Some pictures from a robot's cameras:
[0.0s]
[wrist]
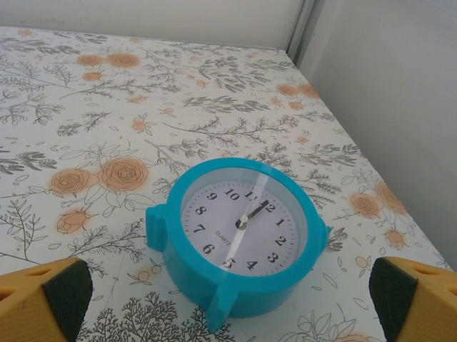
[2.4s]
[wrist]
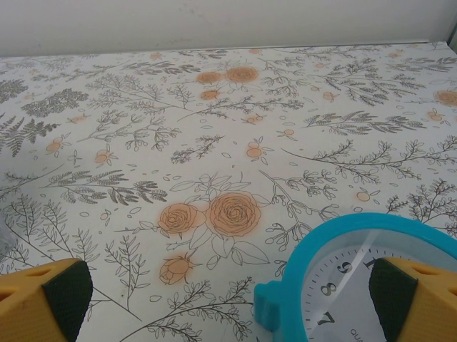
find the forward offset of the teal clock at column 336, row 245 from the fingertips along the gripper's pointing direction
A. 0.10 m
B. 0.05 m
B
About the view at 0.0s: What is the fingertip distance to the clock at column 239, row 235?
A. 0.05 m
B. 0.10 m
B
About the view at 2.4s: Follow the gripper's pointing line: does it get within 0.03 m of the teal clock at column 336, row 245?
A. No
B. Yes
A
